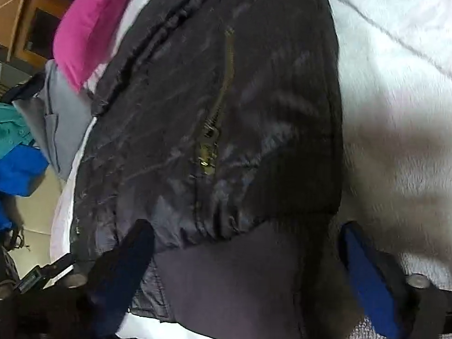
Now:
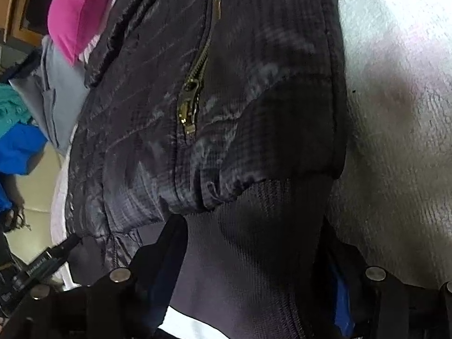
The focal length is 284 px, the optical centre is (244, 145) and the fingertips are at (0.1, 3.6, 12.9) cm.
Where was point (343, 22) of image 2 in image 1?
[342, 84]
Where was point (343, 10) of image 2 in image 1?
[342, 72]
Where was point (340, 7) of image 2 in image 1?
[339, 70]
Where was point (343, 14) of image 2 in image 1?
[342, 76]
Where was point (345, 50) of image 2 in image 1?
[343, 109]
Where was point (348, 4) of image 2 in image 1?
[346, 67]
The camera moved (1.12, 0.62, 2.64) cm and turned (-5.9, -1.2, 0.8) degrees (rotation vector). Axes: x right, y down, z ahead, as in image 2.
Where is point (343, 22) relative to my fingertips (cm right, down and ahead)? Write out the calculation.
Match in image 1: (342, 84)
Lens distortion: too large to triangulate
Estimated depth ≈ 11.2 cm
Right of the camera ≈ 4.4 cm
Down from the camera ≈ -5.5 cm
From the fingertips = (right, down, depth) - fingertips = (4.4, -5.5, 11.2) - (0.1, 3.6, 12.9) = (4.3, -9.1, -1.7) cm
Between the fingers? no
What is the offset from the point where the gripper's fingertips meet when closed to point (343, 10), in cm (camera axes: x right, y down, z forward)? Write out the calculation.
Match in image 1: (342, 72)
Lens distortion: too large to triangulate
Estimated depth ≈ 11.3 cm
Right of the camera ≈ 4.5 cm
Down from the camera ≈ -6.2 cm
From the fingertips = (right, down, depth) - fingertips = (4.5, -6.2, 11.3) - (0.1, 3.6, 12.9) = (4.4, -9.8, -1.6) cm
Between the fingers? no
